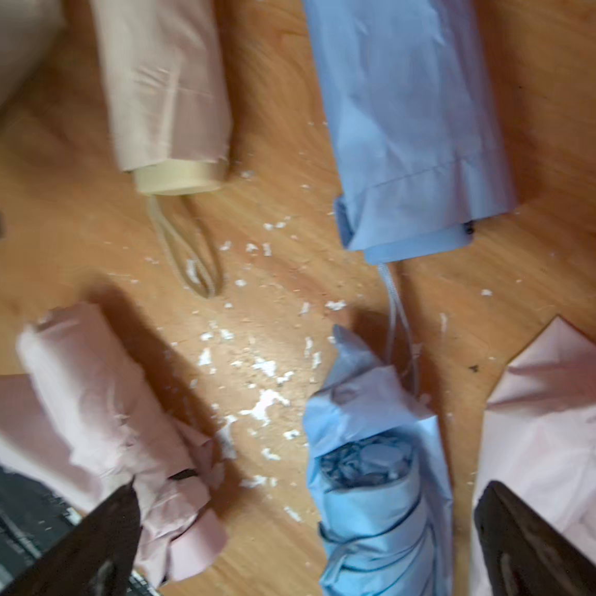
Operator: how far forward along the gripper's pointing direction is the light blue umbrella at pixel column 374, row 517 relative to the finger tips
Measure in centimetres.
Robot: 3.9 cm.
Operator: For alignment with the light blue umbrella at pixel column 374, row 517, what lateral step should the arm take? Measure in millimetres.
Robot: Right 28 mm.
